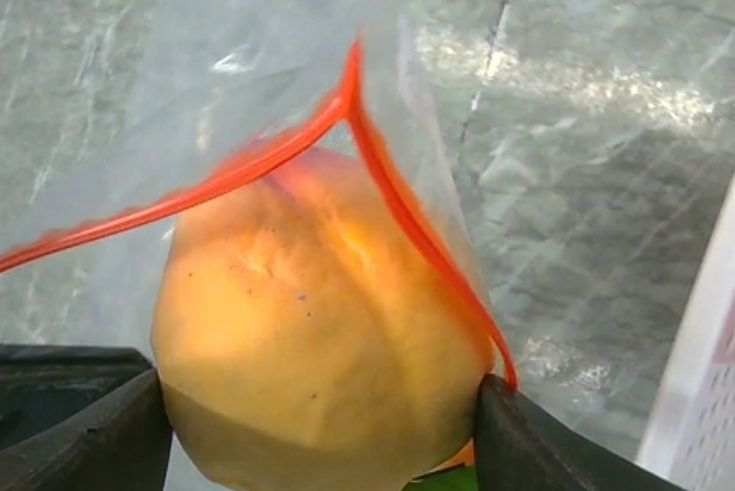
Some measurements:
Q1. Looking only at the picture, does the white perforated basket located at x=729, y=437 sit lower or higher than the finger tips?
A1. lower

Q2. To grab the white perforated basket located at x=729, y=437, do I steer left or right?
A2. right

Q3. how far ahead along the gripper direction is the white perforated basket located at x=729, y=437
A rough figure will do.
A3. about 3 centimeters

